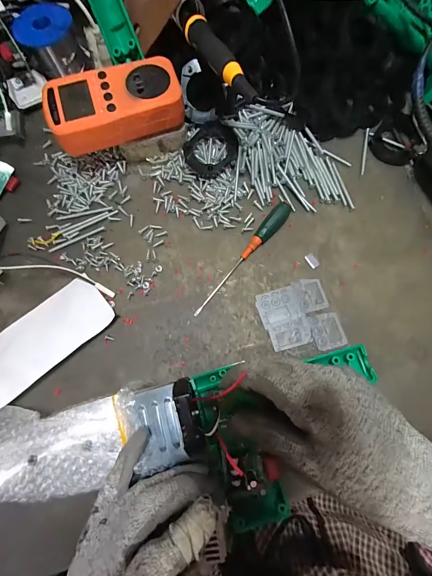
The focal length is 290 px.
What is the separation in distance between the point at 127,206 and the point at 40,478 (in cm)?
25.7

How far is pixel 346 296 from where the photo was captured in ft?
0.95

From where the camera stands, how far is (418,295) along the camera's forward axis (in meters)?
0.29

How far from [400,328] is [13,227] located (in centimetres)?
41.0

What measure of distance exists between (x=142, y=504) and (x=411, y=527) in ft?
0.50

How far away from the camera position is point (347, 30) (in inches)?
12.66

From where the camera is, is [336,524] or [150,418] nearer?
[150,418]

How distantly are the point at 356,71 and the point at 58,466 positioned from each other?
0.49 metres

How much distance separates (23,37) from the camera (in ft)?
1.00

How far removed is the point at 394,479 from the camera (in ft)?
0.52

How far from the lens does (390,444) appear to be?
165 mm

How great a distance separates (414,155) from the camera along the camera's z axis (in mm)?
325

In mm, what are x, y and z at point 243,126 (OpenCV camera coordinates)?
(30, -180, 322)

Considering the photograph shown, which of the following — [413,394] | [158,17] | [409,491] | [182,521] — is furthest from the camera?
[158,17]

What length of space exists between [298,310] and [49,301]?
9.52 inches

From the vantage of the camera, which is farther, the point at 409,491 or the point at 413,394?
the point at 413,394

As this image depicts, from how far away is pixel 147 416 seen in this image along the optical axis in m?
0.23

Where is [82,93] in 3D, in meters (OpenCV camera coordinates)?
(-0.128, -0.186, 0.277)

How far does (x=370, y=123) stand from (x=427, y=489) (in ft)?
1.16

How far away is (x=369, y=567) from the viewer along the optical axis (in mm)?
326

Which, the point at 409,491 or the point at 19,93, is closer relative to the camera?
the point at 409,491

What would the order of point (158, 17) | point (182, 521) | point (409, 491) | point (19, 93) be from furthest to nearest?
point (19, 93) → point (158, 17) → point (182, 521) → point (409, 491)

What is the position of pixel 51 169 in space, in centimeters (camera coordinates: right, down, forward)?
(-18.4, -13.3, 32.4)
